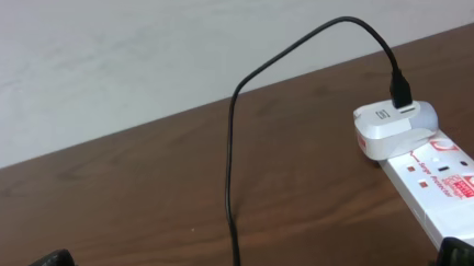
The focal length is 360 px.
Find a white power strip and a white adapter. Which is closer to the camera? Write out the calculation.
White power strip: at (463, 207), depth ≈ 25.6 cm
White adapter: at (395, 130), depth ≈ 31.2 cm
Comparison: 25.6 < 31.2
Closer: white power strip
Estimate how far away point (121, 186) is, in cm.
47.4
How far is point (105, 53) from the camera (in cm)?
56.1
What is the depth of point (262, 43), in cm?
56.3
